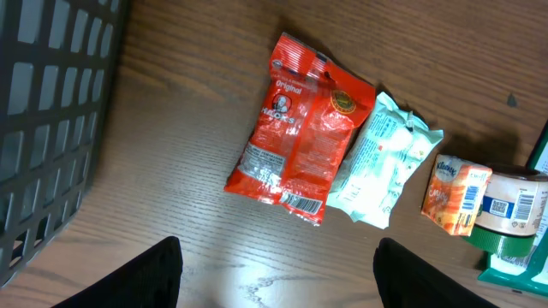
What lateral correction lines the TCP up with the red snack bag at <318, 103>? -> 4.1 centimeters right.
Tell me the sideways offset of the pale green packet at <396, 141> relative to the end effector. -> 12.4 centimeters right.
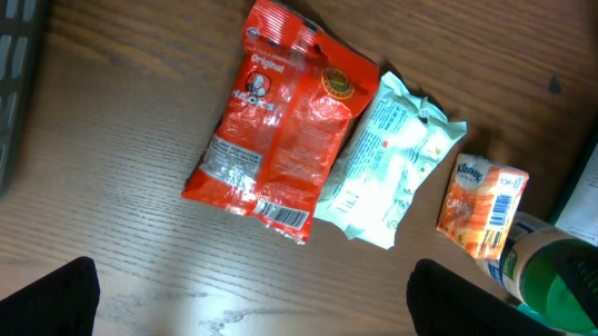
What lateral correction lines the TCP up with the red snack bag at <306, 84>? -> 4.1 centimeters right.
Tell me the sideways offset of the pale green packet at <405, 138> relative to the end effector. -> 12.2 centimeters right.
